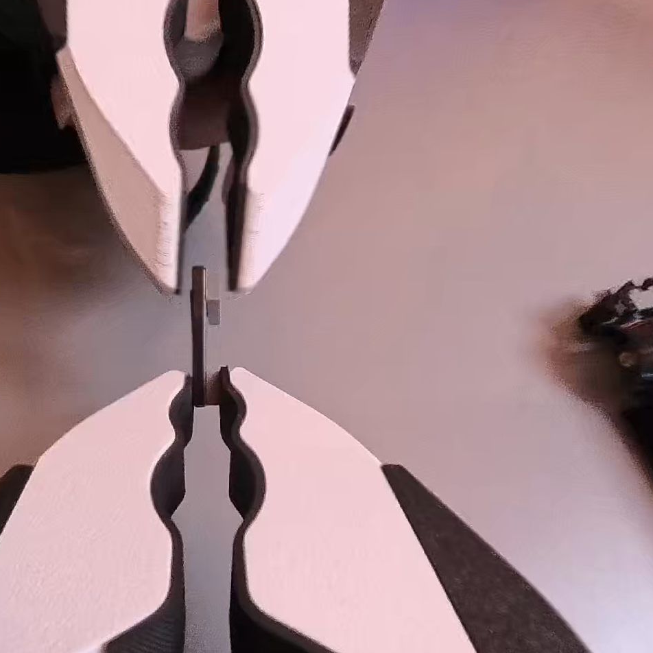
Prompt: Given pixel [148, 377] and pixel [245, 637], return the one farther from the camera.
(a) pixel [148, 377]
(b) pixel [245, 637]
Response: a

Prompt: Order pixel [368, 623] and pixel [627, 441] by distance to the camera: which is closest?
(a) pixel [368, 623]
(b) pixel [627, 441]
Response: a

Prompt: Which lies at the greater depth: pixel [448, 173] or pixel [605, 359]?
(a) pixel [605, 359]
(b) pixel [448, 173]
Response: b

Prompt: distance camera pixel [306, 436]
(a) 16 inches
(b) 8 inches
(c) 4 inches
(d) 33 inches
Response: c

Prompt: I'm wondering how far pixel [605, 359] is from pixel [306, 436].
(a) 12 inches
(b) 4 inches
(c) 7 inches
(d) 21 inches
Response: c

